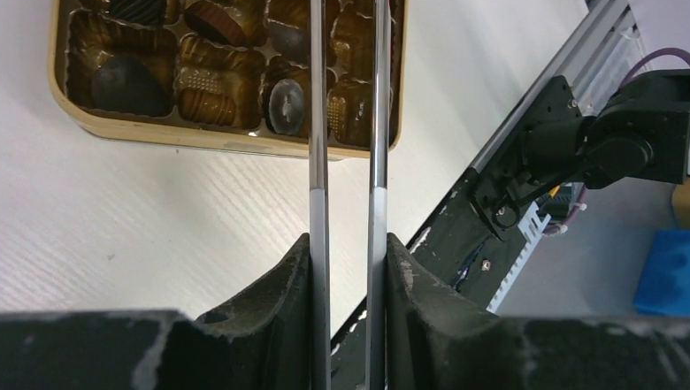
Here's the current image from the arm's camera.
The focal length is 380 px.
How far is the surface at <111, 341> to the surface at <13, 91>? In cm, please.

22.6 centimetres or so.

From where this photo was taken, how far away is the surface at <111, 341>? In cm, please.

Roughly 3.4 centimetres from the viewpoint.

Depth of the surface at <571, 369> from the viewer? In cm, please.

Around 3.1 centimetres.

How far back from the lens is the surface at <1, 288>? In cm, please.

Depth: 19.4 centimetres.

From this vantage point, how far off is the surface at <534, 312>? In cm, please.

It's 41.4 centimetres away.

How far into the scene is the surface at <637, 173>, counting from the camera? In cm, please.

Around 29.2 centimetres.

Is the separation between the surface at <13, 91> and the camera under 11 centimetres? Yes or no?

no

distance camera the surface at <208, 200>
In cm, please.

It's about 24.2 centimetres away.

